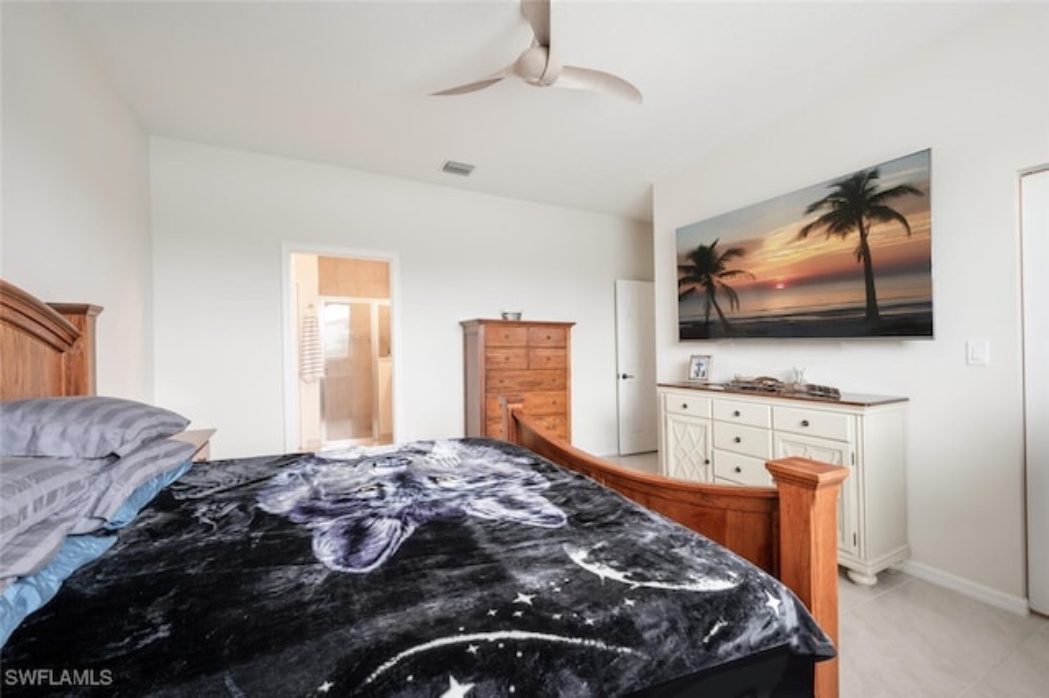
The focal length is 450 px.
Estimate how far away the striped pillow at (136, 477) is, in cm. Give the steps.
Endpoints: (75, 532), (191, 442)
True size: about 38.3 cm
Apparent size = sqrt((191 - 75)^2 + (532 - 442)^2) = 147 px
Distance from the camera = focal length * true size / apparent size = 450 * 38.3 / 147 = 117.2 cm
